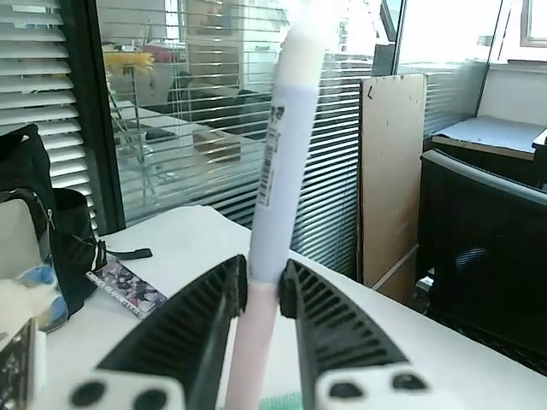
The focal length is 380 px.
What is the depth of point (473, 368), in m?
0.432
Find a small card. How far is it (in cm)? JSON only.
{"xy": [133, 292], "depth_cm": 51.7}
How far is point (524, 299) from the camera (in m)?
0.552
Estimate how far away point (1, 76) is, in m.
0.523
